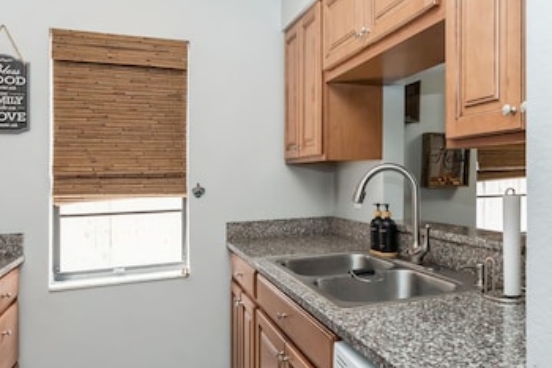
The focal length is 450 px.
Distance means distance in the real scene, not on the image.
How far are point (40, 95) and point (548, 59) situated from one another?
2.65 meters

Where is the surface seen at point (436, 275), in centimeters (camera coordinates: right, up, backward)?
(64, -36, -174)

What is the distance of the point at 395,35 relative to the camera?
1.63 metres

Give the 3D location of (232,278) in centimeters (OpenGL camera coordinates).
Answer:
(-24, -57, -285)

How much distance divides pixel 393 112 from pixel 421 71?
0.39m

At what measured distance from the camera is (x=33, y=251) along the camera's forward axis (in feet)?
8.70

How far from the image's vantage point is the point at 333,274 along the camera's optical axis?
7.62ft

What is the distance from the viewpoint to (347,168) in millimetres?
2851

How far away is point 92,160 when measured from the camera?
269 centimetres

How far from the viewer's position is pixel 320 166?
10.1 feet

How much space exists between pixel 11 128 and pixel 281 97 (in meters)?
1.51

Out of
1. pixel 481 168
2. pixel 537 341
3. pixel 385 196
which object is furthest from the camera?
pixel 385 196

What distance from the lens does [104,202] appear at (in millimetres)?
2861

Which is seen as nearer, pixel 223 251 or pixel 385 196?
pixel 385 196

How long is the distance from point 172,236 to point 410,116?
64.6 inches

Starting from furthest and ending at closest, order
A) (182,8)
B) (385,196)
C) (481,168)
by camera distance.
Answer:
1. (182,8)
2. (385,196)
3. (481,168)

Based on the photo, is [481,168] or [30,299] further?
[30,299]

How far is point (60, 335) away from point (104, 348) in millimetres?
239

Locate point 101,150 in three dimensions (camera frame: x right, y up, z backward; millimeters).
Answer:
(-959, 194, -2695)

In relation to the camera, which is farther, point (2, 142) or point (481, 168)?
point (2, 142)

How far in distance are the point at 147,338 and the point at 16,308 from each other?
686 mm

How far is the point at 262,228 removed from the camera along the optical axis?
2959 millimetres

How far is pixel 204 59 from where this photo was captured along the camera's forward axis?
2842 mm
